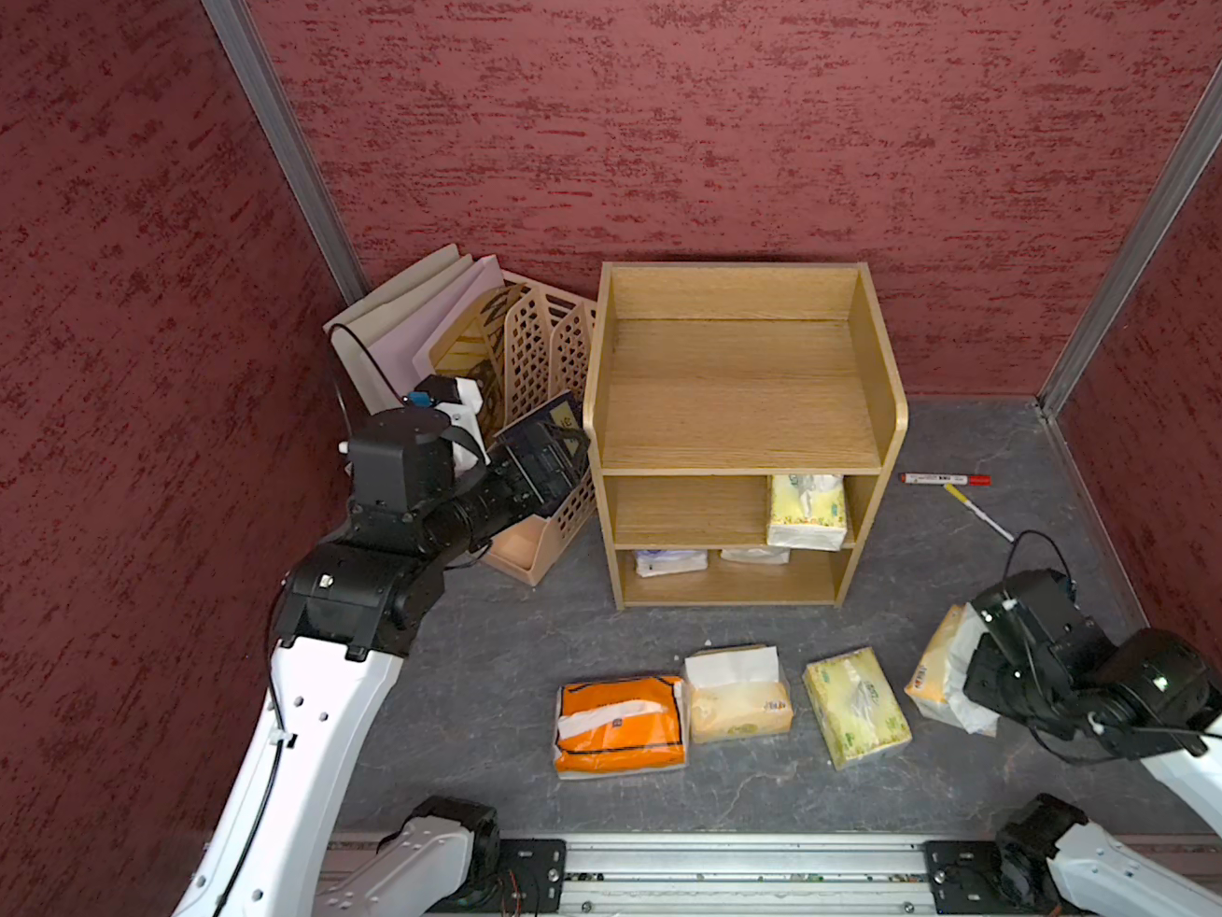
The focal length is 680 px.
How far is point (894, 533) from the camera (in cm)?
105.0
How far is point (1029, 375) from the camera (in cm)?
123.3
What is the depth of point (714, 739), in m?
0.846
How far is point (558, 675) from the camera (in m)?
0.910
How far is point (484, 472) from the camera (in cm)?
58.2
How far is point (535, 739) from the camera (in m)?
0.857
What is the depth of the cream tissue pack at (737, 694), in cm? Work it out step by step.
Opposite edges: (686, 699), (788, 689)
Actual span ~ 12.8 cm
Span in the image = sqrt((788 - 686)**2 + (699 - 689)**2) = 102 px
Depth = focal length * actual span / span in the image = 680 * 12.8 / 102 = 85.3 cm
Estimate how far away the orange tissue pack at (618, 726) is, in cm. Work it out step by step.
Opposite edges: (551, 729), (685, 723)
Actual span ~ 15.6 cm
Span in the image = sqrt((685 - 551)**2 + (729 - 723)**2) = 134 px
Depth = focal length * actual span / span in the image = 680 * 15.6 / 134 = 79.2 cm
